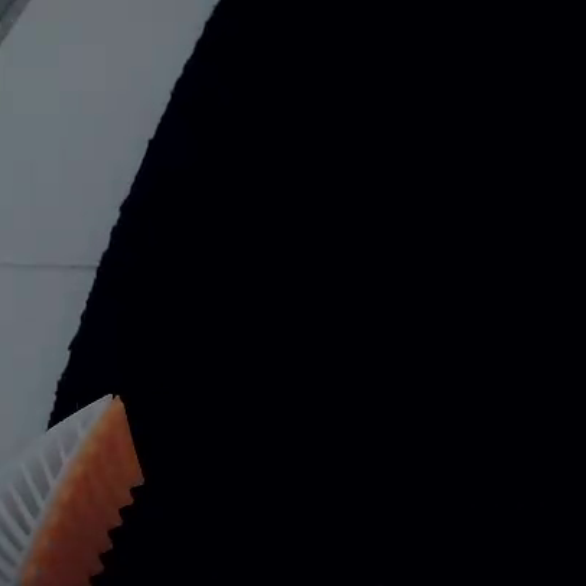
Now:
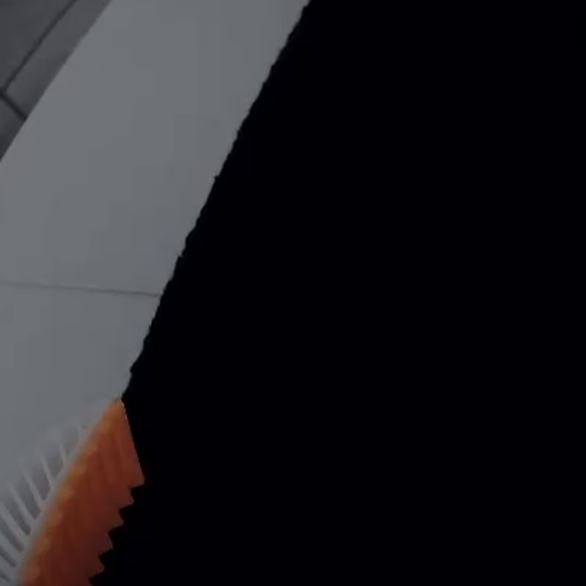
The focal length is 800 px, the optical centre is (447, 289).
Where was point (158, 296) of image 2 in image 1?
[96, 268]
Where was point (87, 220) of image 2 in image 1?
[27, 194]
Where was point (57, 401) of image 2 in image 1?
[0, 385]
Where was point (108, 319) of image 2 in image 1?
[48, 296]
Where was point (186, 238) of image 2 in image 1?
[122, 206]
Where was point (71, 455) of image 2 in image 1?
on the gripper
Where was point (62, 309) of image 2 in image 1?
[4, 288]
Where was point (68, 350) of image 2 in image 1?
[10, 330]
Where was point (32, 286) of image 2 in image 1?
out of view
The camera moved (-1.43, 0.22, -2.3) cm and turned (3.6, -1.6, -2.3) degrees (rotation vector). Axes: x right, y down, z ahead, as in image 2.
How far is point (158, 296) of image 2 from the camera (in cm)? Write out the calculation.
Same point in image 1: (96, 268)
Lens distortion: too large to triangulate
Depth ~ 38.5 cm
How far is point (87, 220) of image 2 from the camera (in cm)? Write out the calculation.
Same point in image 1: (27, 194)
Lens distortion: too large to triangulate
Depth ~ 42.8 cm
